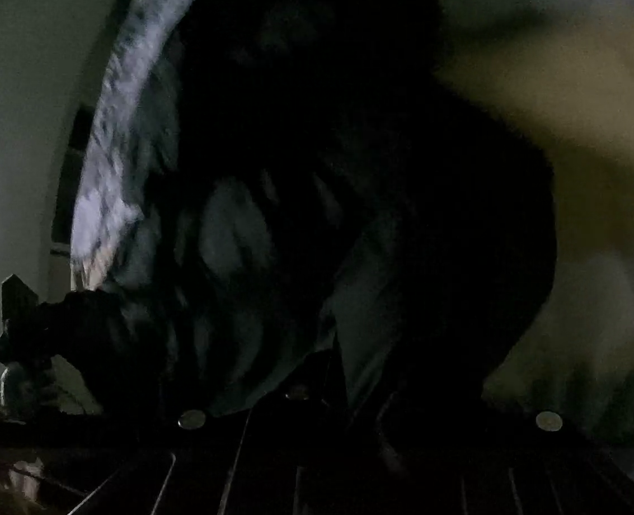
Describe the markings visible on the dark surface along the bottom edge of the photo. Thin, light lines
Between the surface at column 600, row 355 and the surface at column 123, row 9, what's the distance? Give it in cm. 241.3 centimeters
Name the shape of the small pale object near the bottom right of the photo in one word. Round
How far is the spot at pixel column 614, row 122 located from the surface at column 73, row 241? Give it in cm. 132.0 centimeters
closer one? the surface at column 600, row 355 / the surface at column 532, row 94 the surface at column 600, row 355
How far does the camera sit from the surface at column 73, row 241? Give it in cm. 97.3 centimeters
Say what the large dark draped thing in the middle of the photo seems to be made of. Fabric or cloth
